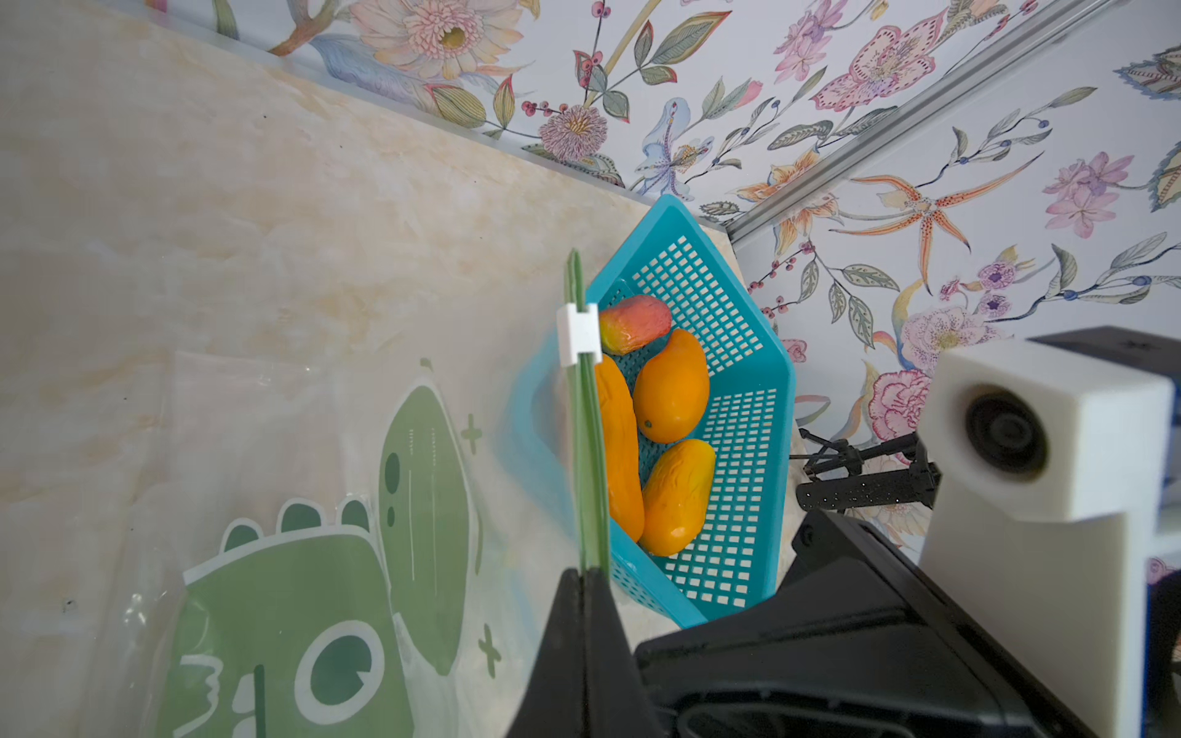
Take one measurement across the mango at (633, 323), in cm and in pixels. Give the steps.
True span: about 5.1 cm
Endpoints: (622, 300), (645, 345)
Span in the image = sqrt((645 - 622)^2 + (345 - 300)^2) = 51 px
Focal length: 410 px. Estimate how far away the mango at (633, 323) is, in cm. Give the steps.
Depth = focal length * true span / span in the image = 410 * 5.1 / 51 = 41.0 cm
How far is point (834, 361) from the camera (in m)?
0.747
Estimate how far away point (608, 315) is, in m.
0.428
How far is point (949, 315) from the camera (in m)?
0.632
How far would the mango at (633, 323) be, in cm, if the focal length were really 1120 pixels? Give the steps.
Depth = focal length * true span / span in the image = 1120 * 5.1 / 51 = 112.0 cm
